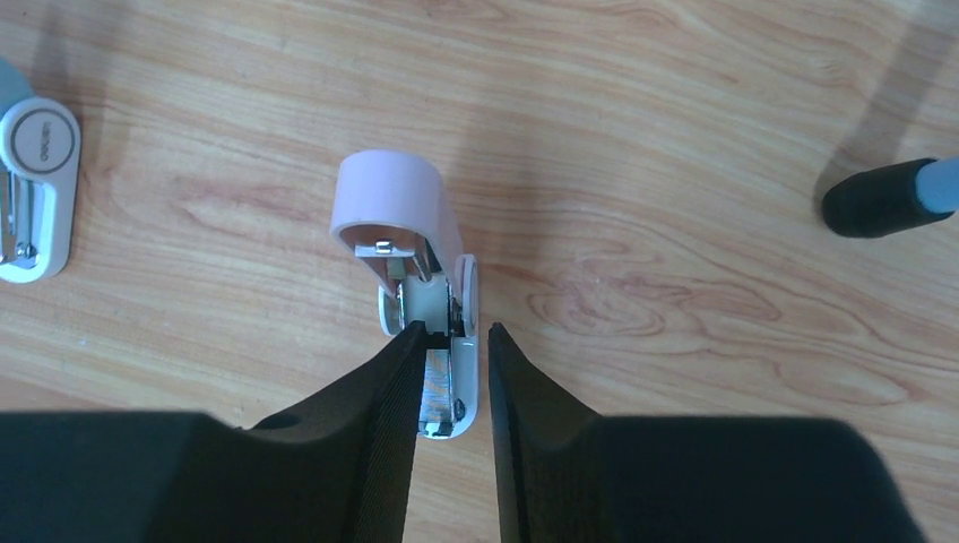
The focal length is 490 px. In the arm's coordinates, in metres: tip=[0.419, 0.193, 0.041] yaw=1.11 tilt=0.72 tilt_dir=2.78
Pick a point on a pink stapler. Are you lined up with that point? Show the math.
Pink stapler: pixel (394, 226)
Spot straight below the gripper: (455, 332)
Gap right in the image ≈ -0.011 m
Gap up in the image ≈ 0.035 m
Image right, in the arm's axes = (cos(yaw), sin(yaw)) = (cos(1.11), sin(1.11)) = (0.445, 0.896)
Image up, in the arm's axes = (-sin(yaw), cos(yaw)) = (-0.896, 0.445)
Move = gap right × image right + gap up × image up = -0.011 × (0.445, 0.896) + 0.035 × (-0.896, 0.445) = (-0.036, 0.006) m
Target = tip + move = (0.419, 0.193) + (-0.036, 0.006) = (0.383, 0.199) m
Distance to move = √((-0.036)² + 0.006²) = 0.036 m
Lined up (within 0.02 m)? 0.036 ≥ 0.02, so no
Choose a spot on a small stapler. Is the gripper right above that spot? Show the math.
Small stapler: pixel (37, 123)
Spot straight below the gripper: (455, 332)
Gap right in the image ≈ -0.130 m
Gap up in the image ≈ 0.064 m
Image right, in the arm's axes = (cos(yaw), sin(yaw)) = (cos(1.11), sin(1.11)) = (0.445, 0.896)
Image up, in the arm's axes = (-sin(yaw), cos(yaw)) = (-0.896, 0.445)
Move = gap right × image right + gap up × image up = -0.130 × (0.445, 0.896) + 0.064 × (-0.896, 0.445) = (-0.115, -0.088) m
Target = tip + move = (0.419, 0.193) + (-0.115, -0.088) = (0.304, 0.105) m
Distance to move = √((-0.115)² + (-0.088)²) = 0.145 m
Lined up (within 0.02 m)? 0.145 ≥ 0.02, so no
